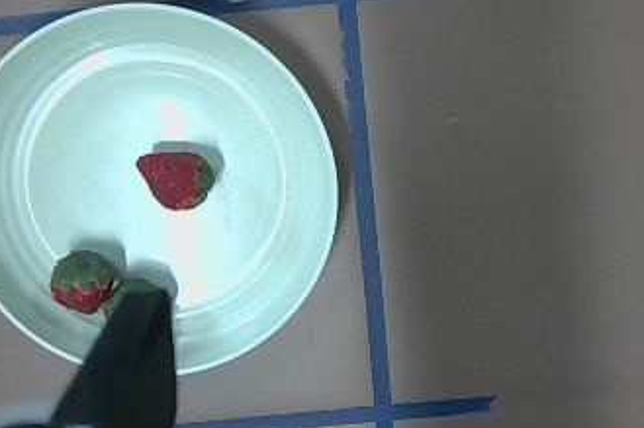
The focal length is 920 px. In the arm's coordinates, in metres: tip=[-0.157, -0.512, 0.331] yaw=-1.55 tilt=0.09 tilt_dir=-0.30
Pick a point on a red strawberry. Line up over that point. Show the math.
Red strawberry: at (179, 180)
Where the gripper would land: (399, 88)
Offset right in the image ≈ -0.111 m
Offset up in the image ≈ -0.042 m
Image right, in the arm's axes = (cos(yaw), sin(yaw)) = (cos(-1.55), sin(-1.55)) = (0.021, -1.000)
Image up, in the arm's axes = (-sin(yaw), cos(yaw)) = (1.000, 0.021)
Move = offset right × image right + offset up × image up = -0.111 × (0.021, -1.000) + (-0.042) × (1.000, 0.021) = (-0.044, 0.110) m
Goal = tip + move = (-0.157, -0.512) + (-0.044, 0.110) = (-0.201, -0.402) m
Distance to move = √((-0.044)² + 0.110²) = 0.118 m
Lined up before the move (within 0.02 m)? 0.118 ≥ 0.02, so no
